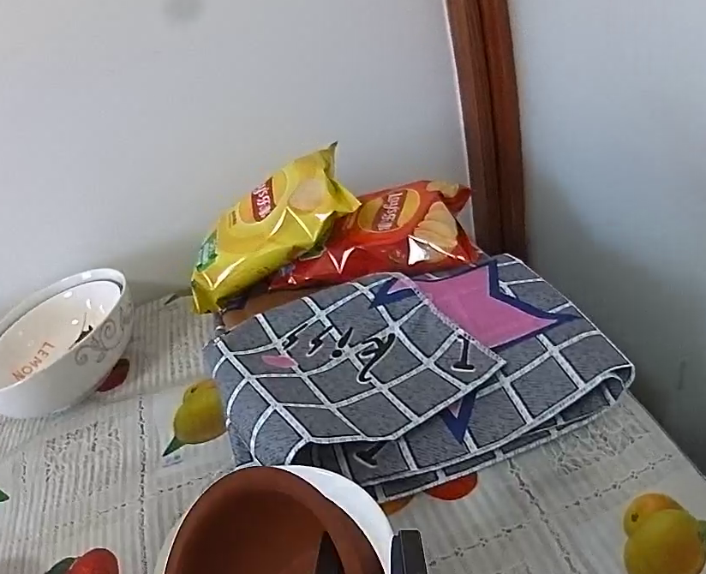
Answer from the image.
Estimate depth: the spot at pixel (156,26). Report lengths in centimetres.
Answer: 48.9 centimetres, roughly.
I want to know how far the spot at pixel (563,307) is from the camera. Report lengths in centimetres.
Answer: Approximately 36.8 centimetres.
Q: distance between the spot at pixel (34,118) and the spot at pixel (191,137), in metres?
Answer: 0.181 metres or so.
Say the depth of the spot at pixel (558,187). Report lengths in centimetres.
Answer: Around 56.3 centimetres.
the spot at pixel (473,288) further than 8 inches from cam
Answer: Yes.
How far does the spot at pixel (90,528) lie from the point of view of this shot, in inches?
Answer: 12.6 inches from the camera.
